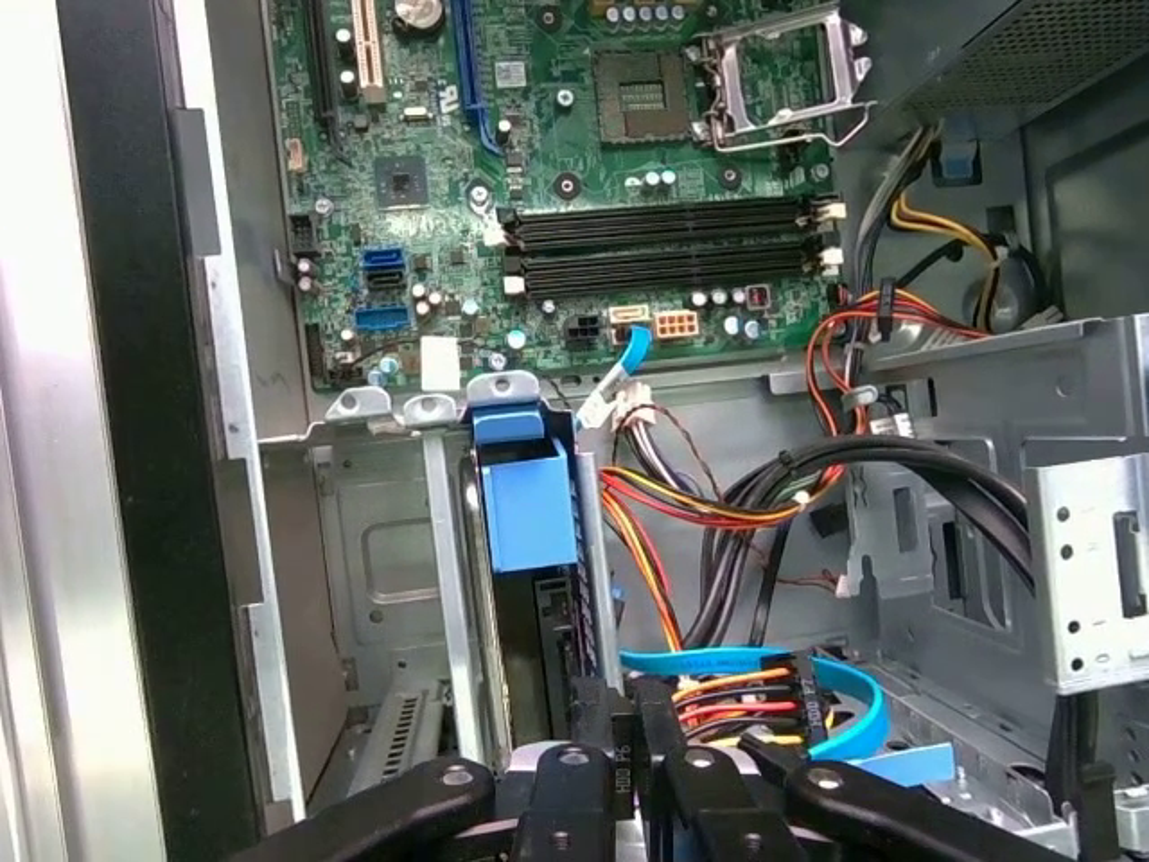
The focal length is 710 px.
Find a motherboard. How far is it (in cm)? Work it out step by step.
Location: (512, 189)
Edge pixels: (288, 197), (830, 165)
Apparent size = √((830 − 288)² + (197 − 165)²) = 543 px
True size ≈ 24.7 cm
Depth = focal length × true size ÷ apparent size = 710 × 24.7 ÷ 543 = 32.3 cm
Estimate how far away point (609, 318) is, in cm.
32.0
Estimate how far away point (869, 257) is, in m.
0.33
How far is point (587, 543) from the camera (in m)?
0.19
